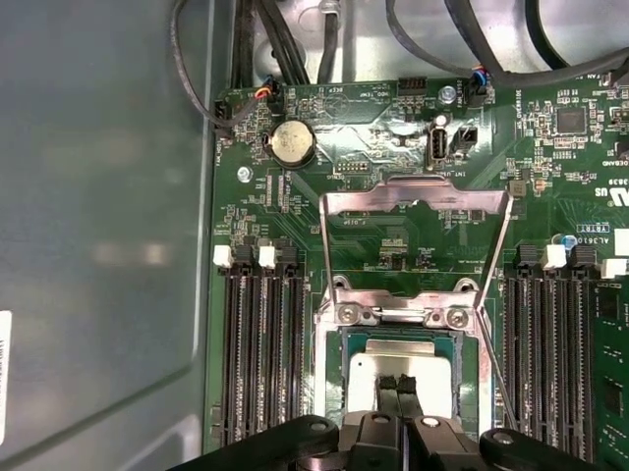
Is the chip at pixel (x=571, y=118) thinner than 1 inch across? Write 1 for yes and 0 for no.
1

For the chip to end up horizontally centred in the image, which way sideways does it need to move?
Left

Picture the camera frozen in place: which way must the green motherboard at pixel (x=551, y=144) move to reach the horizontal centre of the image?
Left

